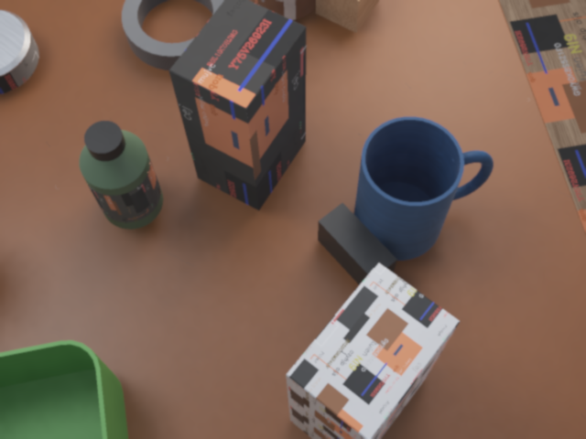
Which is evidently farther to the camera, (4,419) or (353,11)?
(353,11)

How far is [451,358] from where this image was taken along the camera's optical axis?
0.648m

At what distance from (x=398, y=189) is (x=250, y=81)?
208 millimetres

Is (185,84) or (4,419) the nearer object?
(185,84)

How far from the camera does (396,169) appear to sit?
69.2 centimetres

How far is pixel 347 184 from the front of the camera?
0.718m

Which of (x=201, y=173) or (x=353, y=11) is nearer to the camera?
(x=201, y=173)

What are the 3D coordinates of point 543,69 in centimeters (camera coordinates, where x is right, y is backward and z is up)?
(61.5, -190.7, 37.0)

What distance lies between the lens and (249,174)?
648 millimetres

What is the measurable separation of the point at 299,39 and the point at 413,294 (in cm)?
21.3

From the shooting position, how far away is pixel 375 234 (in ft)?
2.143

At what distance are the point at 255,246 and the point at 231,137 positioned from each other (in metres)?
0.124

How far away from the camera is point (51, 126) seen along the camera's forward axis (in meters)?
0.748

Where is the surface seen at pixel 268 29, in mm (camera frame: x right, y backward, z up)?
(-18, -582, 142)

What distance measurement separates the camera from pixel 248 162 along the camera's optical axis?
2.062ft

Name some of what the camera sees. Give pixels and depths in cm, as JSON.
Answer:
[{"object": "bottle", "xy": [120, 176], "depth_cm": 62.5}, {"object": "mug", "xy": [412, 176], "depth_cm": 69.7}]

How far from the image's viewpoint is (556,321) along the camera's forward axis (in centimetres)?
66.0

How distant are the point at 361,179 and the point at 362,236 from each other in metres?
0.058
